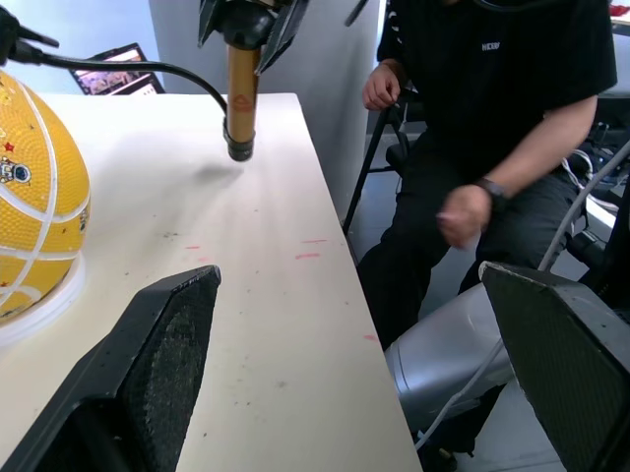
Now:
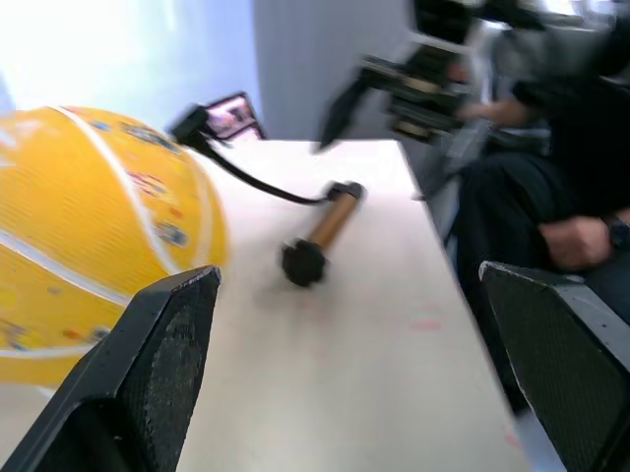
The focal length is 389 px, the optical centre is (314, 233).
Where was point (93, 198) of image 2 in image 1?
out of view
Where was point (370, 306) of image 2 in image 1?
[256, 245]
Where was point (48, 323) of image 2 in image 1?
out of view
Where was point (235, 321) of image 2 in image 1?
[120, 269]
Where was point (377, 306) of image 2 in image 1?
[262, 244]
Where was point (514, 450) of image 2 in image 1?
[372, 350]
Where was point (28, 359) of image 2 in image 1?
out of view
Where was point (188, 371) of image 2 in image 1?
on the gripper
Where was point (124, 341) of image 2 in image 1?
on the gripper
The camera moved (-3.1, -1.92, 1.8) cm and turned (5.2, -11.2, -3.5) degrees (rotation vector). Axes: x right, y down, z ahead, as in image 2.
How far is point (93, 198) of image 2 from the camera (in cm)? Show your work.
Same point in image 1: out of view, so can't triangulate
Depth by eye ≈ 17.8 cm
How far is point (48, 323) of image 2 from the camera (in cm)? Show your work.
Same point in image 1: out of view, so can't triangulate
Depth by eye ≈ 17.2 cm
